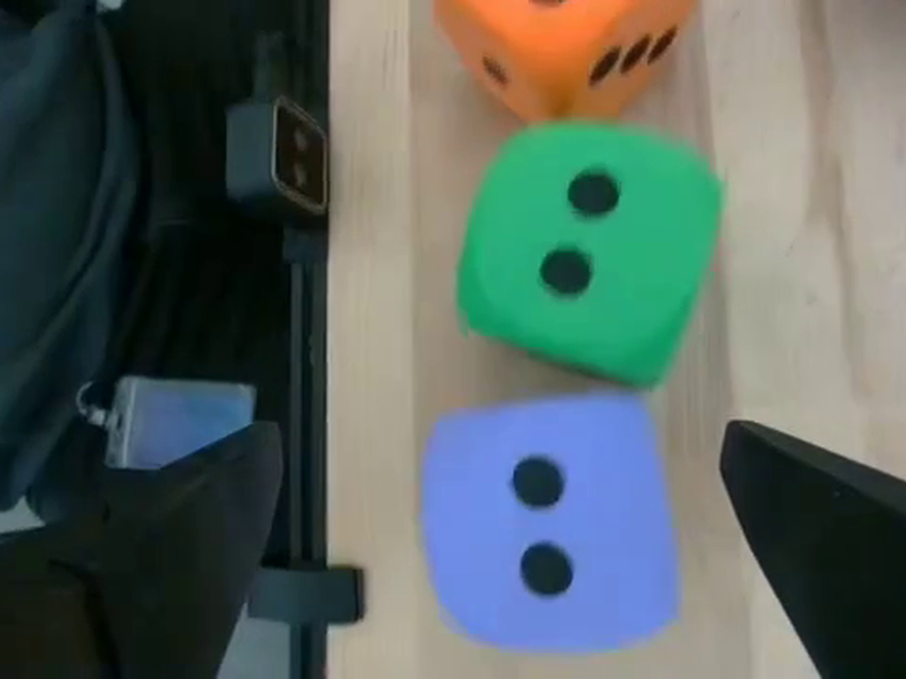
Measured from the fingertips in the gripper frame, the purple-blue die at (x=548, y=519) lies two centimetres right, six centimetres down and six centimetres forward.
